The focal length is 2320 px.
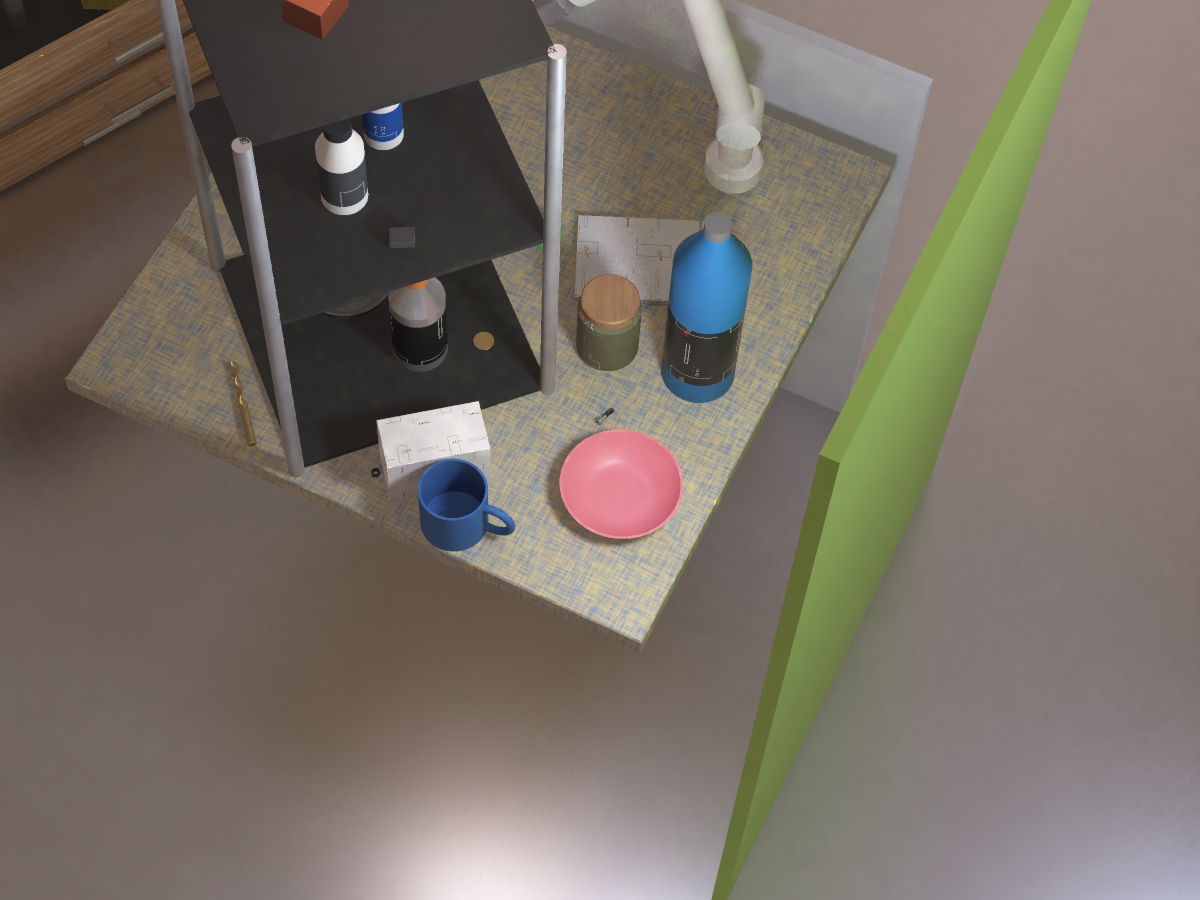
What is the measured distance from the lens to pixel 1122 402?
3572mm

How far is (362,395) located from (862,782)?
98.9 cm

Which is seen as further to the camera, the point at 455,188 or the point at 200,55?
the point at 200,55

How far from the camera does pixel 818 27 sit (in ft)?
12.81

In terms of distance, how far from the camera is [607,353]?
8.938ft

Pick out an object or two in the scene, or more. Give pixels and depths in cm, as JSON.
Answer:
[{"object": "jar", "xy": [608, 322], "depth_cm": 267.3}]

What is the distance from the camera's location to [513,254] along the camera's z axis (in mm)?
2842

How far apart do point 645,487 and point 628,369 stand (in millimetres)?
162

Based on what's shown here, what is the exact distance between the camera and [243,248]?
245.3 cm

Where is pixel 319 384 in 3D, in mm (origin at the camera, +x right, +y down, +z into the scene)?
(-330, -77, 2736)

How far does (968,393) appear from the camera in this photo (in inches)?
140.56

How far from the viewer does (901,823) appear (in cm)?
323.1

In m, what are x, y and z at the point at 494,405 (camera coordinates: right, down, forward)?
(-0.124, -0.052, 2.739)

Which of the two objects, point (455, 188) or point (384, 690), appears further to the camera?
point (384, 690)

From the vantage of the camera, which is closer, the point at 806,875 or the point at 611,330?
the point at 611,330

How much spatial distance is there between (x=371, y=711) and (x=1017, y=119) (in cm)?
141.5

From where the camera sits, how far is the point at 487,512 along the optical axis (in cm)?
259.8

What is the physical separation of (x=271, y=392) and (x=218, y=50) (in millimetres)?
623
